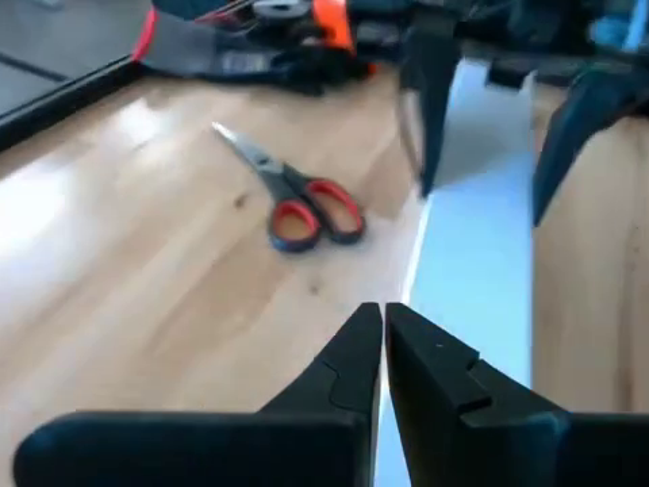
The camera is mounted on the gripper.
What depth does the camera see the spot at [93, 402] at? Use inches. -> 9.2
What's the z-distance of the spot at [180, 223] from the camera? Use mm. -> 330
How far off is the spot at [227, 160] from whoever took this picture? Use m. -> 0.386
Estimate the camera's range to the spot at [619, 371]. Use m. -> 0.258
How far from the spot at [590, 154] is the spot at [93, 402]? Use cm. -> 45.9
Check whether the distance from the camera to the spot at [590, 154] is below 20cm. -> no
